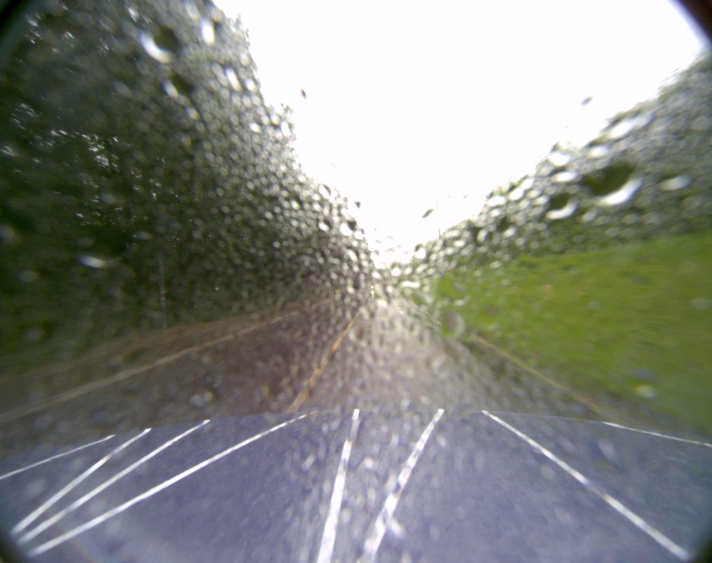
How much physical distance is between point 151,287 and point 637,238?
1514 cm

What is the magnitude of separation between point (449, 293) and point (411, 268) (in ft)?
132

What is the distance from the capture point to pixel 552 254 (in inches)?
373

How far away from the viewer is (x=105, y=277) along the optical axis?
7755mm

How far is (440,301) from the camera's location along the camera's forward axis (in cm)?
1218

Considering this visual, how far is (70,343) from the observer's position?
6.24 metres

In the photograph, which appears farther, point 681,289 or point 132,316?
point 132,316

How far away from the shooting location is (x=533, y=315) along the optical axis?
5835 millimetres

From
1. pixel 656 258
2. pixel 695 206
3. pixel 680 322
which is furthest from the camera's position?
pixel 695 206

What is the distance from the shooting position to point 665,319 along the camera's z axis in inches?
136

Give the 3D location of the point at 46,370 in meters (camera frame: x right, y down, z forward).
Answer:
(-6.51, 1.79, 5.22)

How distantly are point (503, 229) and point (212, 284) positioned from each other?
14.2 meters

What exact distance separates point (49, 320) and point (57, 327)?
23 cm

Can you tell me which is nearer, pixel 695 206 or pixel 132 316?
pixel 695 206

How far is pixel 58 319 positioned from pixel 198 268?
5.14 metres

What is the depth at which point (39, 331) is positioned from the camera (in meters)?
5.43

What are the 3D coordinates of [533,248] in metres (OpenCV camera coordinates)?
(7.45, -1.53, 10.60)

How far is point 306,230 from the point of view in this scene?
14.1 meters

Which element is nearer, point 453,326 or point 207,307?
point 453,326

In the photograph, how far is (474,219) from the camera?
16334 mm

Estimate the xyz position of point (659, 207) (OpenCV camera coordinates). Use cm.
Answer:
(707, -180, 585)

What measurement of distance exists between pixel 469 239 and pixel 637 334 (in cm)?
1466

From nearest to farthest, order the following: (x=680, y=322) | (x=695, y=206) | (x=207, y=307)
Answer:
(x=680, y=322)
(x=695, y=206)
(x=207, y=307)
